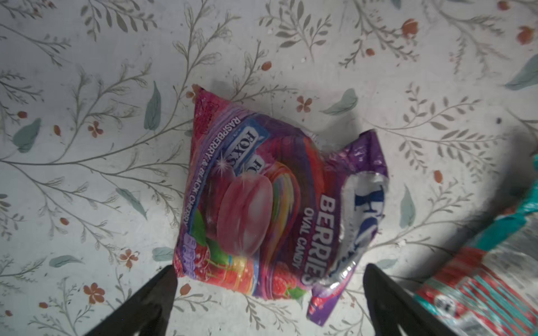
Estimate how much forward motion is left before the fingertips come level with the purple snack packet at pixel x=262, y=197. (in centimeters) Reply in plain English.
Answer:
Around 2.2 cm forward.
vertical distance from gripper axis to the purple snack packet at pixel x=262, y=197 (gripper frame)? (in centimeters) Reply in plain English.
Answer:
Estimate: 2.8 cm up.
Tell me the sideways offset of the purple snack packet at pixel x=262, y=197 relative to the end effector. (in centimeters) Reply in plain English.
Answer:
Should be 0.4 cm to the left.
